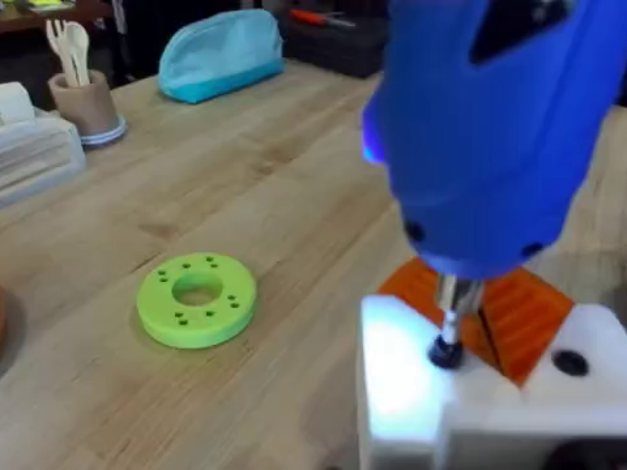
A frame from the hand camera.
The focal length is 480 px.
line length the surface at <192, 405> to the surface at <619, 136>	707 millimetres
nearest to cam (the surface at <196, 60>|the surface at <101, 268>)	The surface at <101, 268>
spatial distance the surface at <306, 291> to the surface at <79, 273>	187 millimetres
